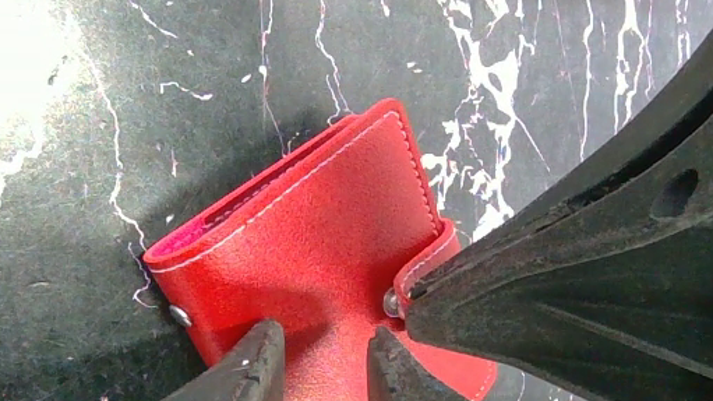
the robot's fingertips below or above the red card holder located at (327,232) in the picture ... below
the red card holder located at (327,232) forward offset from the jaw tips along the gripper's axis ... 0.022 m
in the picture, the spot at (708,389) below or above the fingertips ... below
